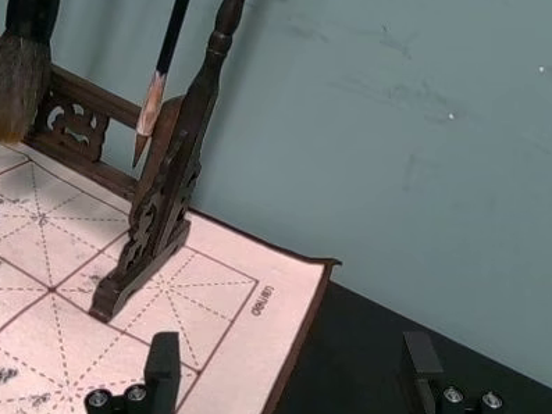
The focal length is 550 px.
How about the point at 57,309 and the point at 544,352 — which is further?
the point at 544,352

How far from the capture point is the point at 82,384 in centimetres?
27.5

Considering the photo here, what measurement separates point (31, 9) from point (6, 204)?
5.64 inches

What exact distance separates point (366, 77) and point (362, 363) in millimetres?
192

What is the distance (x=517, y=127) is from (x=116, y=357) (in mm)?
291

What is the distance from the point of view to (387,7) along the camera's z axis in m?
0.359

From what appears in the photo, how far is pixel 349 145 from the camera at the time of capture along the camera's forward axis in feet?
1.314

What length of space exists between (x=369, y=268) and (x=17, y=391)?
264 millimetres

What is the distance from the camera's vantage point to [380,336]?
38.5cm

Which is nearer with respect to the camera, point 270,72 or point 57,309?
point 57,309

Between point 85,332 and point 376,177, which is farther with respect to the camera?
point 376,177

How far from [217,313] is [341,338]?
8.5 centimetres

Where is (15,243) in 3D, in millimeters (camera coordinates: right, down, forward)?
(-161, 23, 337)

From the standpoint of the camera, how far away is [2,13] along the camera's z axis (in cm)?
44.1

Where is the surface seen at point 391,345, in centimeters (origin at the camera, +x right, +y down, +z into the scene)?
(7.9, 9.4, 38.1)

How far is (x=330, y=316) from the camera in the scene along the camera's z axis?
1.265 feet

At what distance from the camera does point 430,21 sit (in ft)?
1.167

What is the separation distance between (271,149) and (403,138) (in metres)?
0.098

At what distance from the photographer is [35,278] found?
1.053 feet

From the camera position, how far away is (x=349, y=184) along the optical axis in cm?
41.1

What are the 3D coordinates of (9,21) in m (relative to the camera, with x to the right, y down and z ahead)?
(-0.145, -0.101, 0.287)
